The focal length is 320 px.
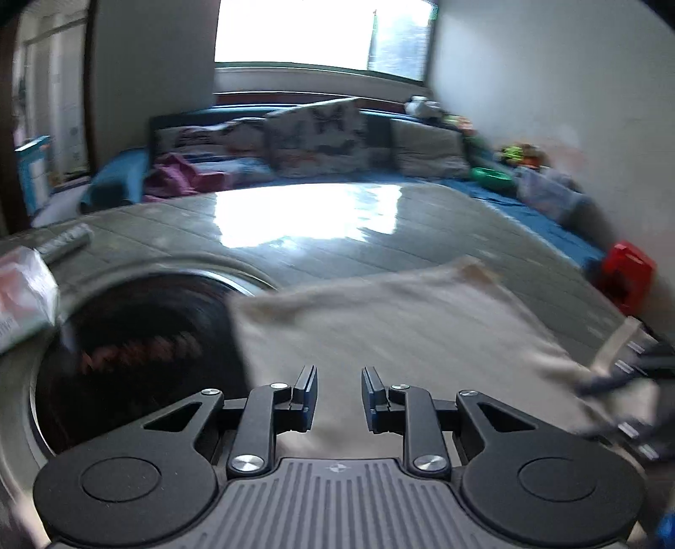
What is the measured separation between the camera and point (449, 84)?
227.9 cm

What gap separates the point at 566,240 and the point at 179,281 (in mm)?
1840

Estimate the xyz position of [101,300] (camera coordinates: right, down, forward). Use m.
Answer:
(-0.241, 0.007, 0.246)

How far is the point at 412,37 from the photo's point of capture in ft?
7.156

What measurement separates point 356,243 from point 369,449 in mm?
263

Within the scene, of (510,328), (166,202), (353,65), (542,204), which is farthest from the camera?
(353,65)

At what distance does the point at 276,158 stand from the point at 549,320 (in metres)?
1.660

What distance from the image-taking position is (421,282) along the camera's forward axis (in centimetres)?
32.3

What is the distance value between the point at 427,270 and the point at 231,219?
0.267 meters

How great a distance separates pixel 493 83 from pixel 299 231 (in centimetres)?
255.3

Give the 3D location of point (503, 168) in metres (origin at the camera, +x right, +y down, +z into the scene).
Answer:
(1.196, -0.914, 1.914)

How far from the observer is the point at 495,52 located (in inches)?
67.15

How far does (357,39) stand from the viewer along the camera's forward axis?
208.3cm

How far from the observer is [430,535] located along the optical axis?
1.72 inches

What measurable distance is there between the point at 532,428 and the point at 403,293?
23.5 cm

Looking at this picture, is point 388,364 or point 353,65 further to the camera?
point 353,65

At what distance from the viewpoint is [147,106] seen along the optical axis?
1281 mm

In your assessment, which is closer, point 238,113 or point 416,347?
point 416,347

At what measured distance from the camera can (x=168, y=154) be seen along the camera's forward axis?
1.229 metres

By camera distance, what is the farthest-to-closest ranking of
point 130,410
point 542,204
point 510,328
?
point 542,204 > point 510,328 > point 130,410

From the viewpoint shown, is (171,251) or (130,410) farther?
(171,251)

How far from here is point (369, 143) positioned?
1.907m

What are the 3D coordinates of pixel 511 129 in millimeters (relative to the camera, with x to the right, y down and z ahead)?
(1332, -1272, 1897)
